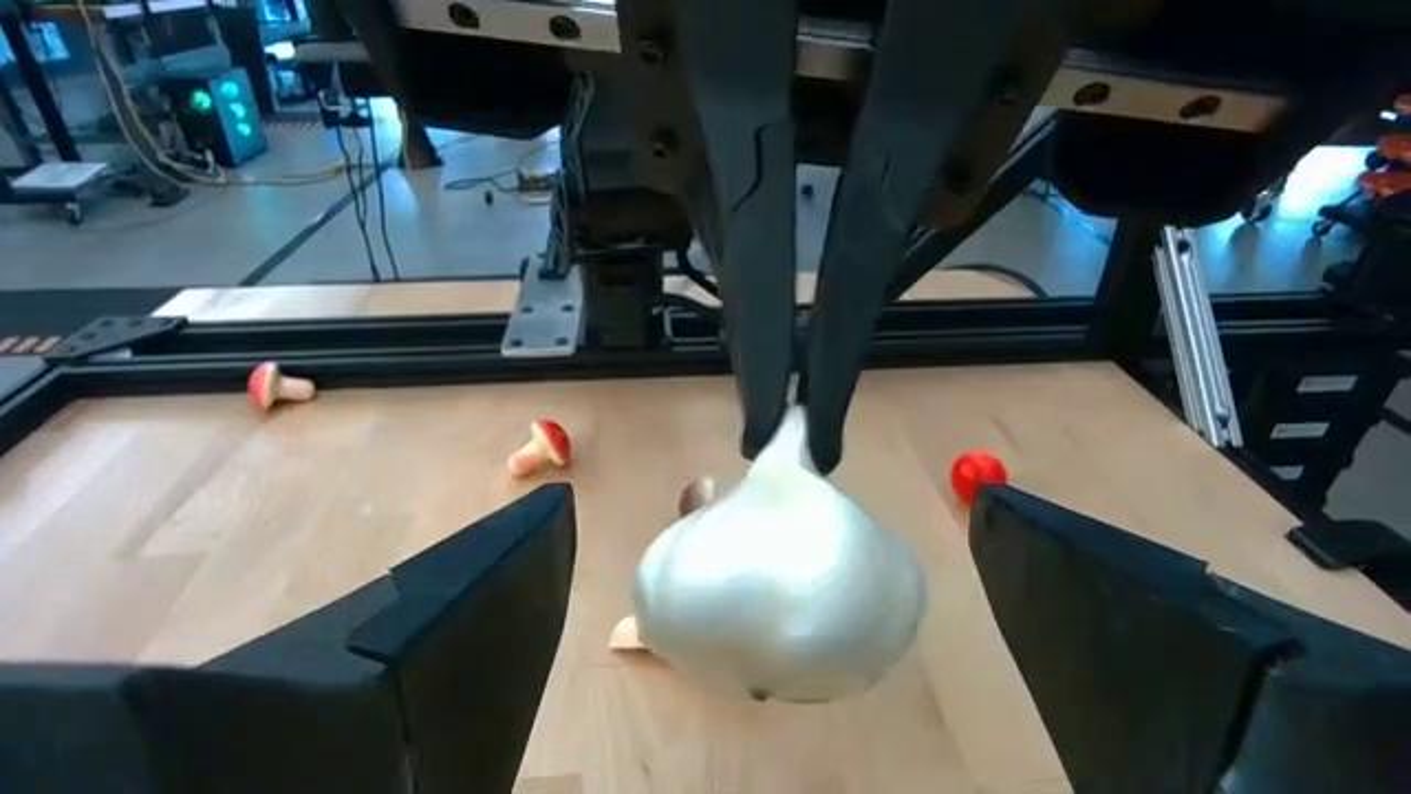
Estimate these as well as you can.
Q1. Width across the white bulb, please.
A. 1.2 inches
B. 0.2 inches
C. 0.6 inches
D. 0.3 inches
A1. A.

